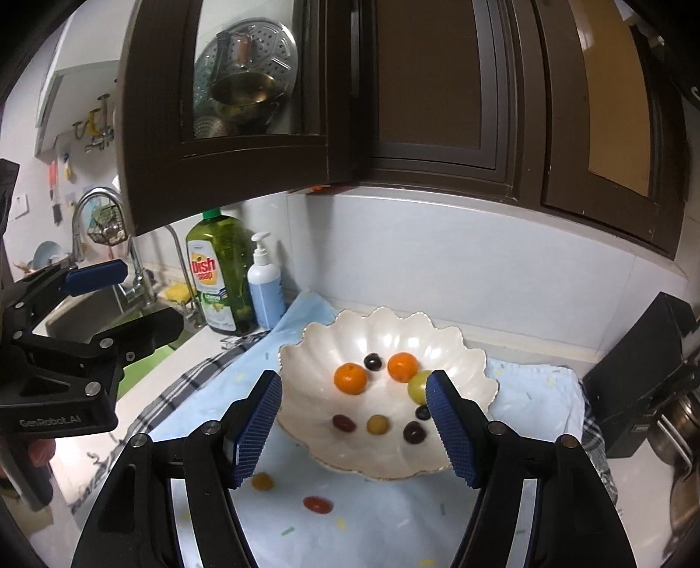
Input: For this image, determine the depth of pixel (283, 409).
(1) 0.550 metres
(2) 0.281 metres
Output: 2
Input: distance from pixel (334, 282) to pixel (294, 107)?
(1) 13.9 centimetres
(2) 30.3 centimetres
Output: 2
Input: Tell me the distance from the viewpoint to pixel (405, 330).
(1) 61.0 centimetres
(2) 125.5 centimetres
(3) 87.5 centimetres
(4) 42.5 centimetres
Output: 4
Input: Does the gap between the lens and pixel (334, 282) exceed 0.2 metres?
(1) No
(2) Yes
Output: 2
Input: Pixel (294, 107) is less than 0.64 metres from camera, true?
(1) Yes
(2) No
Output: 1
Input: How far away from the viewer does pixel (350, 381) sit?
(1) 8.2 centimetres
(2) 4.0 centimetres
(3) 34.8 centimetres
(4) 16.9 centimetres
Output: 3
